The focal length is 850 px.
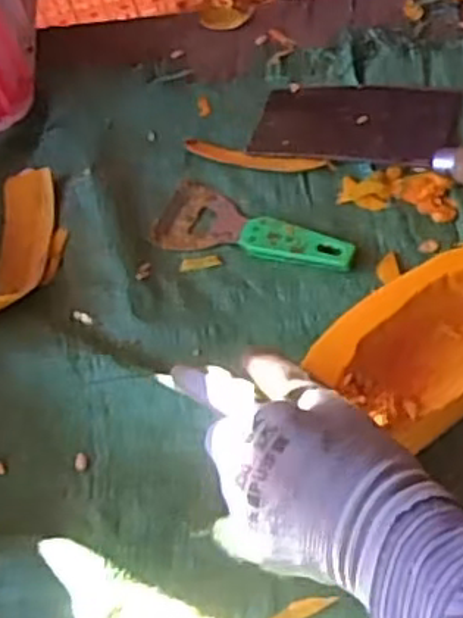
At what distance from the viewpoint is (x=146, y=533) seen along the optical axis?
502 millimetres

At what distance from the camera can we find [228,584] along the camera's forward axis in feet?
1.560

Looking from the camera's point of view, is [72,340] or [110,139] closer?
[72,340]

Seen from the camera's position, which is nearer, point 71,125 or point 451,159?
point 451,159

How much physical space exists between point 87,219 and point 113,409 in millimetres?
157

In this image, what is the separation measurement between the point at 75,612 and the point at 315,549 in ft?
0.516

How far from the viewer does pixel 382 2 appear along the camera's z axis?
708mm

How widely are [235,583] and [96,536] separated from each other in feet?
0.288

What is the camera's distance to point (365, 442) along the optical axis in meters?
0.404

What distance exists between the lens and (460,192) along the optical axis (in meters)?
0.574

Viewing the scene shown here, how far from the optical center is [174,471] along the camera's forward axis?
1.694ft

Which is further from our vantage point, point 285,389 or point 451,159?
point 451,159

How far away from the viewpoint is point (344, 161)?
23.98 inches

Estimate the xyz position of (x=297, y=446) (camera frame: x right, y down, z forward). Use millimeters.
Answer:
(31, 64, 397)

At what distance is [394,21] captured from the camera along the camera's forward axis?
69.9 cm

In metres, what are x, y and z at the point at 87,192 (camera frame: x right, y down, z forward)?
(-0.105, -0.087, 0.635)

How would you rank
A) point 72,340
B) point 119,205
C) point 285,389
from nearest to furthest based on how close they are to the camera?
point 285,389 < point 72,340 < point 119,205

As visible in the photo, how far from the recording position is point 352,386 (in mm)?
466

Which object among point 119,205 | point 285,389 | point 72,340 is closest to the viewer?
point 285,389

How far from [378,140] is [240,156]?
0.104 meters

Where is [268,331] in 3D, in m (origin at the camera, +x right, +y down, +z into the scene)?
(0.025, 0.015, 0.556)

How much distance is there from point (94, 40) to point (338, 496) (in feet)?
1.671

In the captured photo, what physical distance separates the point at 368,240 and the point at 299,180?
7.6 centimetres
